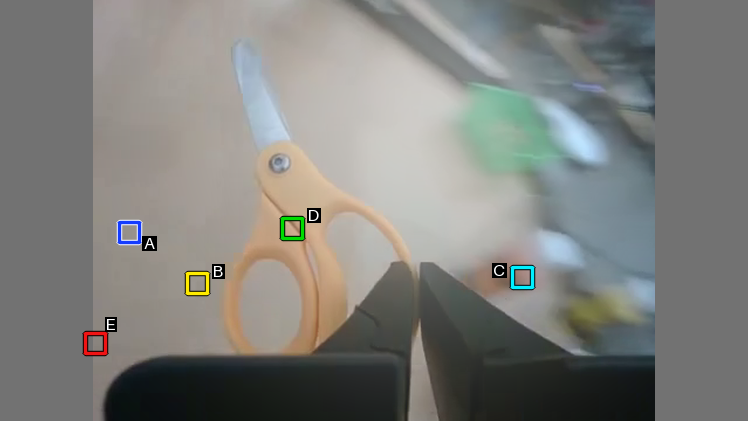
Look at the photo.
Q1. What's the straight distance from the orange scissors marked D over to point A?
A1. ~139 millimetres

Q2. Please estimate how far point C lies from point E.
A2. ~275 millimetres

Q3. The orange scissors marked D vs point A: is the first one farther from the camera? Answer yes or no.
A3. No

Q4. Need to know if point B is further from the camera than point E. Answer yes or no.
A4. Yes

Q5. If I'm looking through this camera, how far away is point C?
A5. ~300 millimetres

